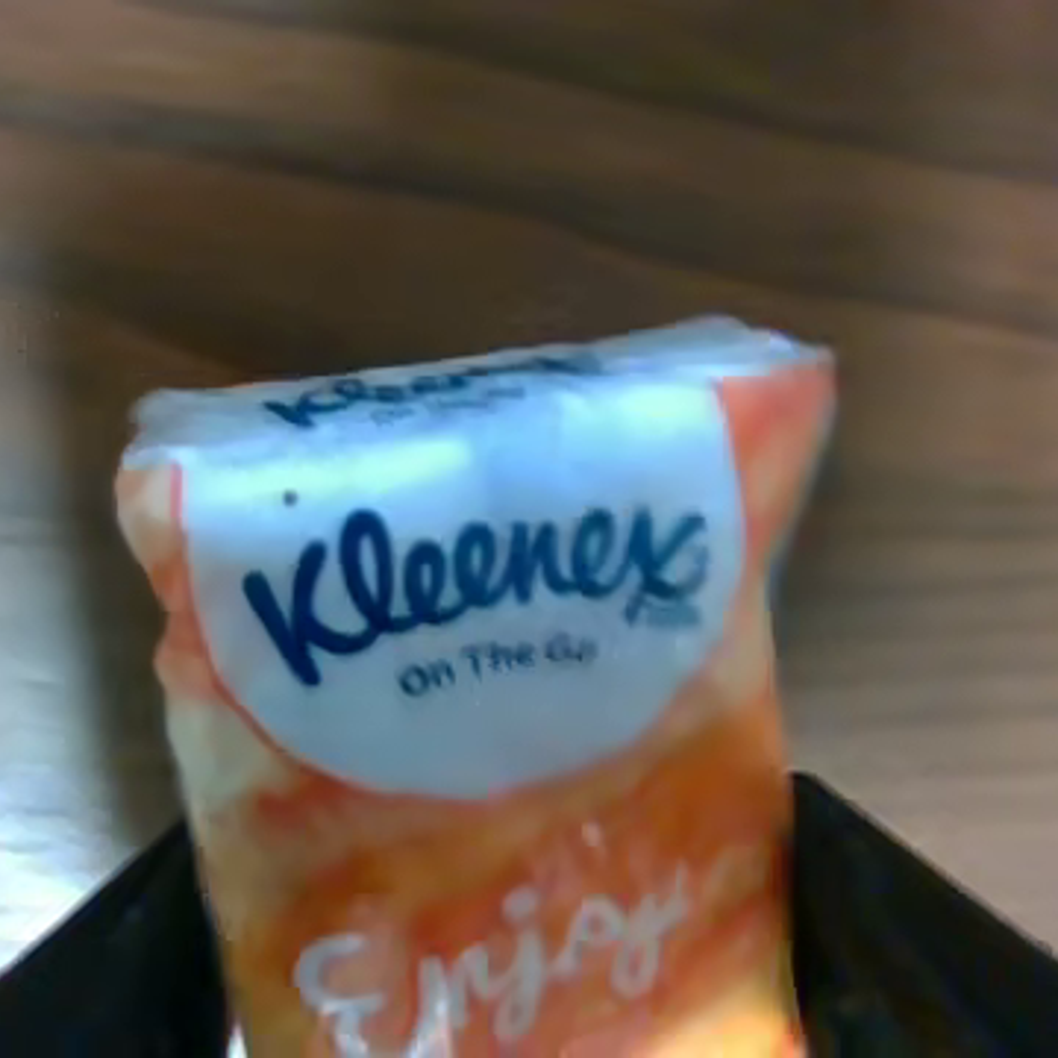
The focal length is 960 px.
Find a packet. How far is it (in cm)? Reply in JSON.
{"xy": [459, 542], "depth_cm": 6.7}
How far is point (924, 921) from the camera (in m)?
0.065
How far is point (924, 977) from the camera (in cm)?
6.3
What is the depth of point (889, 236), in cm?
9.5
